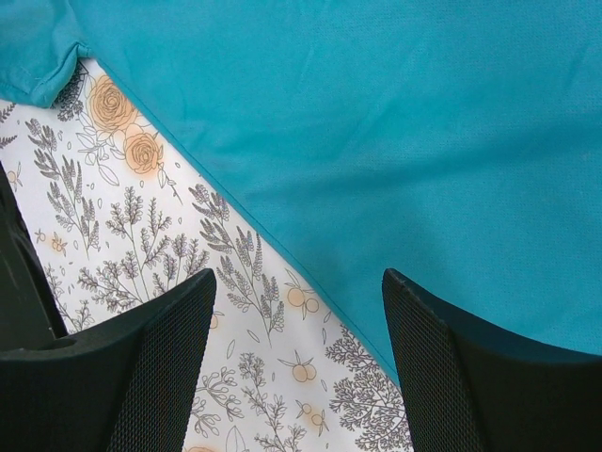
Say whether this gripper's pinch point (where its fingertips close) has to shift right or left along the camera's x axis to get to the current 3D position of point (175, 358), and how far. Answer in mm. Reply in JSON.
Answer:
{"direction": "left", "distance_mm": 34}

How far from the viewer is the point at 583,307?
0.592 ft

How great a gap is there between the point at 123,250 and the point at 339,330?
155 mm

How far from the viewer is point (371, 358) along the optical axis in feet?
0.706

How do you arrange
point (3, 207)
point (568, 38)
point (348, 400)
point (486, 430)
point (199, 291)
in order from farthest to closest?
point (3, 207)
point (348, 400)
point (568, 38)
point (199, 291)
point (486, 430)

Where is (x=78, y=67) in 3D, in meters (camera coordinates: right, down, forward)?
(-0.154, -0.112, 0.253)

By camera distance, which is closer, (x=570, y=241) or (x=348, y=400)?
(x=570, y=241)

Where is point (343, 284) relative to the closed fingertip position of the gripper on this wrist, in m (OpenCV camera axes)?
(0.026, 0.012, 0.062)

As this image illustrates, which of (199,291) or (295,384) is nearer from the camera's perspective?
(199,291)

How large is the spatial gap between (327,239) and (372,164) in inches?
1.92

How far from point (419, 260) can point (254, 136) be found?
0.119 meters

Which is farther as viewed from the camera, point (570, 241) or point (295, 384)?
point (295, 384)

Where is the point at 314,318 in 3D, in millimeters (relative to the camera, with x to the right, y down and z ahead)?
(8, 53, 222)

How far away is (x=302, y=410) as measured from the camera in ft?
0.748

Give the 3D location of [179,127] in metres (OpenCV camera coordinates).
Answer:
(-0.077, -0.064, 0.231)

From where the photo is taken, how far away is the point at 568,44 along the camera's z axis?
0.177 m

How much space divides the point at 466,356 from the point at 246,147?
7.00 inches

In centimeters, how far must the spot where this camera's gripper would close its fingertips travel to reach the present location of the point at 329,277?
6.7

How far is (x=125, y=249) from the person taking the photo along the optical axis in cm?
25.2

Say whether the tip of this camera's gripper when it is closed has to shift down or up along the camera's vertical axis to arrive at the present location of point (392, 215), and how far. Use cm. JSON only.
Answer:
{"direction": "up", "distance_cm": 2.7}

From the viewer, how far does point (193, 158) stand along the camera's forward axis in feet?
0.757

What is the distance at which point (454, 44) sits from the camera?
0.618 ft

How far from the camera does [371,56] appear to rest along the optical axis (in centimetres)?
20.0

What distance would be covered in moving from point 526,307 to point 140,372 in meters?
0.183

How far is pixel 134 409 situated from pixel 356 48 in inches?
7.75

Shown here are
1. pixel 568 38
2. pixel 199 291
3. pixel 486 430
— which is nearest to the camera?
pixel 486 430

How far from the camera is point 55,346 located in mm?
75
